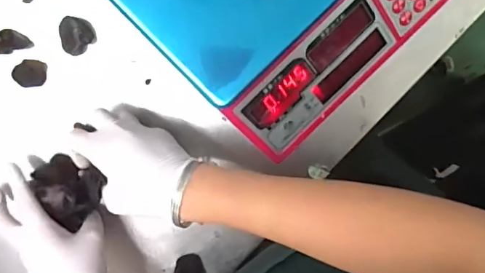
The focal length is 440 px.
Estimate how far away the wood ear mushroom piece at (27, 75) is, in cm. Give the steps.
Endpoints: (11, 73), (47, 73)
Real size ≈ 3.7 cm
Apparent size = 47 - 11 = 36 px
Depth = focal length · real size / apparent size = 440 · 3.7 / 36 = 45.2 cm
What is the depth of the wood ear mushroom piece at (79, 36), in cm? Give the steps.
Endpoints: (77, 17), (77, 56)
Real size ≈ 4.0 cm
Apparent size = 56 - 17 = 39 px
Depth = focal length · real size / apparent size = 440 · 4.0 / 39 = 45.1 cm
